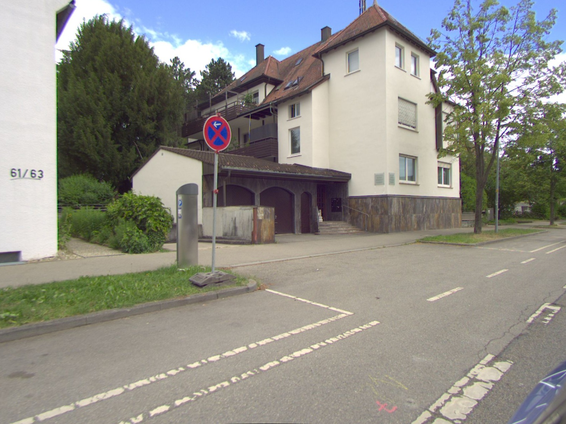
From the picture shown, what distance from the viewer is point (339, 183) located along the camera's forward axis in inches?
833

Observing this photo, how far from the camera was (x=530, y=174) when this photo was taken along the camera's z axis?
31761 millimetres

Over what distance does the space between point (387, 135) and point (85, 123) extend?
1970cm

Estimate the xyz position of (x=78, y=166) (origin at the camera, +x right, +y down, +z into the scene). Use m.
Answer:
(-15.03, -3.24, 25.12)

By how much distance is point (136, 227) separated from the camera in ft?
34.0

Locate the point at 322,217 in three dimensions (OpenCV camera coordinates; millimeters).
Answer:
(2269, 322, 20250)

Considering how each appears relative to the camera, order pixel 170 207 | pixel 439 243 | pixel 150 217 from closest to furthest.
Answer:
pixel 150 217 → pixel 439 243 → pixel 170 207

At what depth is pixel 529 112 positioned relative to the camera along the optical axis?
16335 millimetres

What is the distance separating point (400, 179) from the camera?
1973cm

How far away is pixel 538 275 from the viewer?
8256 millimetres

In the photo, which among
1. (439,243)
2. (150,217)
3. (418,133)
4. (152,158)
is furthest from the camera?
(418,133)

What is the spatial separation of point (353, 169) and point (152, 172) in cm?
1149

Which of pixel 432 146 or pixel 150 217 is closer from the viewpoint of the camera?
pixel 150 217

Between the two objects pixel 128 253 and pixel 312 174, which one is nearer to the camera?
pixel 128 253

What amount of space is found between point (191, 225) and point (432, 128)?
1599 centimetres

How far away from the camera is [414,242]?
1567cm

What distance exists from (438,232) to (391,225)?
9.97 feet

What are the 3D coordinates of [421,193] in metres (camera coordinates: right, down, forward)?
(8.22, -1.07, 21.30)

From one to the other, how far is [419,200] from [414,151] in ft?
9.08

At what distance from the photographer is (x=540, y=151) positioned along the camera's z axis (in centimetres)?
3099

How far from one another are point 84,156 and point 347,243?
64.2 feet

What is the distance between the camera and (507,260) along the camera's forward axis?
409 inches

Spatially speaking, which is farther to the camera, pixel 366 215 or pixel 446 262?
pixel 366 215
